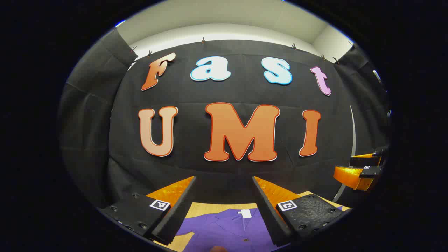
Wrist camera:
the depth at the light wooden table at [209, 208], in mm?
538 mm

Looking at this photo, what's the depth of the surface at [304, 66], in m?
0.549 m

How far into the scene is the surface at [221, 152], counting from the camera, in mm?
559 mm

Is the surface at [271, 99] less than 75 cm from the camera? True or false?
True

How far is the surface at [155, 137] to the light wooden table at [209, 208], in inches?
24.2 in

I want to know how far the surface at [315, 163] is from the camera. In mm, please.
498 mm

